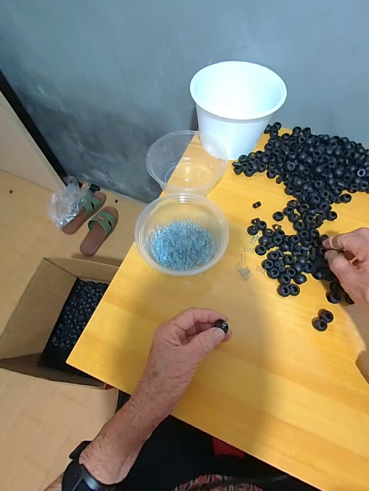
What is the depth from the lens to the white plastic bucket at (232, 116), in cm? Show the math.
Edges: (234, 60), (234, 160)
Physical size across the view ≈ 19.9 cm
Apparent size = 160 − 60 = 100 px
Focal length ≈ 240 px
Distance from the camera = focal length × physical size / apparent size = 240 × 19.9 / 100 = 47.8 cm
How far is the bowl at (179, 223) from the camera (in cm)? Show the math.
Edges: (134, 234), (229, 234)
Physical size across the view ≈ 15.1 cm
Apparent size = 229 − 134 = 95 px
Distance from the camera = focal length × physical size / apparent size = 240 × 15.1 / 95 = 38.1 cm
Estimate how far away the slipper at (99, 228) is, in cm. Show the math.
Edges: (115, 208), (80, 252)
Physical size across the view ≈ 22.6 cm
Apparent size = √((115 − 80)² + (252 − 208)²) = 56 px
Distance from the camera = focal length × physical size / apparent size = 240 × 22.6 / 56 = 96.9 cm
